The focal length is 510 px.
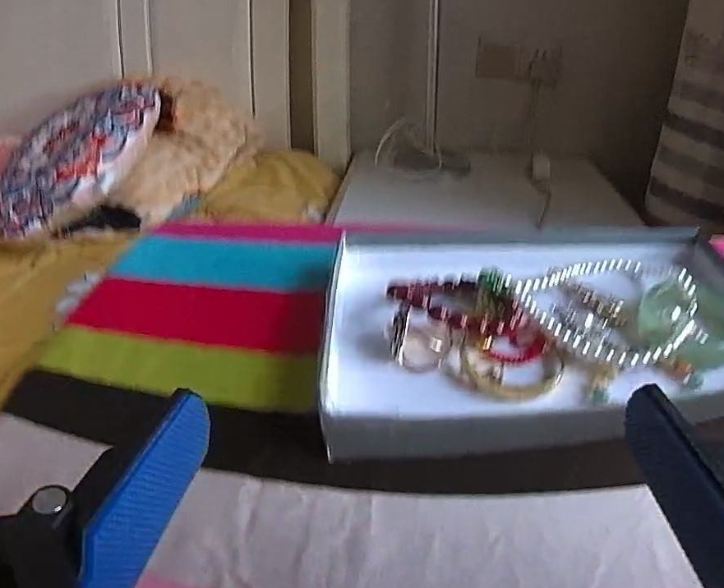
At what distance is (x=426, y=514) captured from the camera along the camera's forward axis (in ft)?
0.679

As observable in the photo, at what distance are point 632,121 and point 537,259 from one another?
832 millimetres

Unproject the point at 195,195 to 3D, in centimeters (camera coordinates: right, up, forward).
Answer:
(-29.0, 16.5, 83.5)

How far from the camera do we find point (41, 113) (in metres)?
1.060

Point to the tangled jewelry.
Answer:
(543, 328)

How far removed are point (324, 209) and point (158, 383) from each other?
24.02 inches

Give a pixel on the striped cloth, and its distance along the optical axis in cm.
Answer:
(420, 574), 18.2 cm

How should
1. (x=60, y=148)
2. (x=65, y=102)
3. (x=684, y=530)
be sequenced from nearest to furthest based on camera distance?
(x=684, y=530)
(x=60, y=148)
(x=65, y=102)

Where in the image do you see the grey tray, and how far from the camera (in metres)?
(551,434), 0.223 metres

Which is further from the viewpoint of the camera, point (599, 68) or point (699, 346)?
point (599, 68)

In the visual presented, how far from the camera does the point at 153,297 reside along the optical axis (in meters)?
0.350

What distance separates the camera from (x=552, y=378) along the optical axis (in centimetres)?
26.2

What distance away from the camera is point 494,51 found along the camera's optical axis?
924 millimetres

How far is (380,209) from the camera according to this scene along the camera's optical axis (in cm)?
79.5

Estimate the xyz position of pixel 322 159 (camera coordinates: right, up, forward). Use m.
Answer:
(-0.085, 0.277, 1.027)

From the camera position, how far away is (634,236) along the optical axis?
1.151 ft

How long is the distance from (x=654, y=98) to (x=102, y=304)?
109.8 centimetres

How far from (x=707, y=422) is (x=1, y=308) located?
822 mm

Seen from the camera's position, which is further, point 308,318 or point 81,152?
point 81,152

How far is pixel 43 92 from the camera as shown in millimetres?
1029
